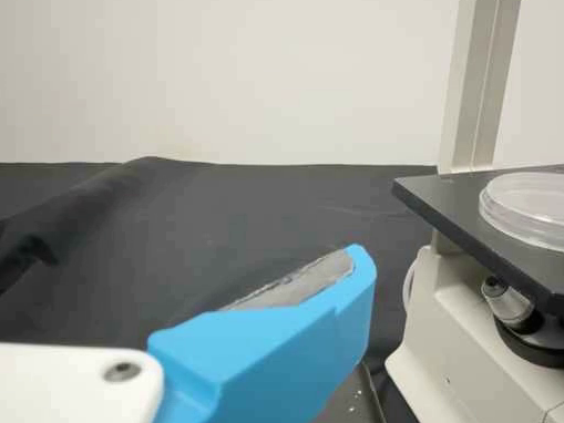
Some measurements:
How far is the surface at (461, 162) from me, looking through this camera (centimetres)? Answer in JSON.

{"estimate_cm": 40.1}

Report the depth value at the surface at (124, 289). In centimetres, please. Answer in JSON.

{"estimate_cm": 54.1}

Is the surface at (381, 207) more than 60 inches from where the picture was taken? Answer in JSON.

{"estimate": false}

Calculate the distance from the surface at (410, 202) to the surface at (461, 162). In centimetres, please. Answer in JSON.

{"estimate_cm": 10.4}

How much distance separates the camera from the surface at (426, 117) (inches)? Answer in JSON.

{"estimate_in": 34.9}

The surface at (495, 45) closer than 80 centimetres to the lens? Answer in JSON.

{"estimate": true}

